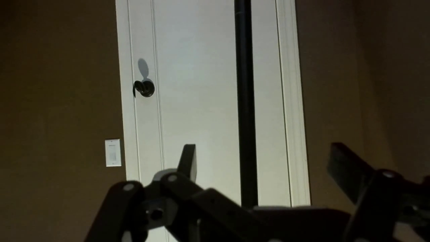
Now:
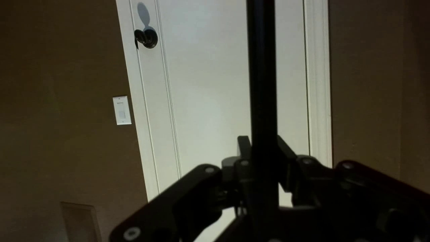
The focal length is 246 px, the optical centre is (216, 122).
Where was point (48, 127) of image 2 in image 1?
[31, 169]
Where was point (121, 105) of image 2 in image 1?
[112, 148]
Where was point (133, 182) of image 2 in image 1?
hidden
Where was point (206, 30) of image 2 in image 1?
[199, 84]
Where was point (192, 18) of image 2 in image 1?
[187, 74]
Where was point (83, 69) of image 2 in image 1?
[78, 113]
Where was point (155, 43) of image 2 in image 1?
[152, 92]
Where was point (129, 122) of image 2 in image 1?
[119, 164]
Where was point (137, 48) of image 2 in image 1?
[134, 96]
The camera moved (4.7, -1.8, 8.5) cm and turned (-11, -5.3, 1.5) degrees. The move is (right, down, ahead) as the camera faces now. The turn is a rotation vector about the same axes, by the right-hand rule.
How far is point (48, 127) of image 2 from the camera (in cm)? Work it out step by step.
Same point in image 1: (31, 169)
Lens distortion: small
With the camera's turn undone = (31, 169) rotated by (11, 5.3, -1.5) degrees = (68, 124)
Disparity in x = 68 - 48 = 20 px
Pixels from centre = 68 - 216 = -148 px
Depth = (focal length * move right - pixels from centre * move ahead) / disparity = (246 * 4.7 - (-148) * 8.5) / 20 = (1156.2 - (-1258)) / 20 = 2414.2 / 20 = 120.7 cm
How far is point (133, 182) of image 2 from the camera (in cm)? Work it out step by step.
Same point in image 1: hidden, so can't triangulate
Estimated depth: about 106.3 cm
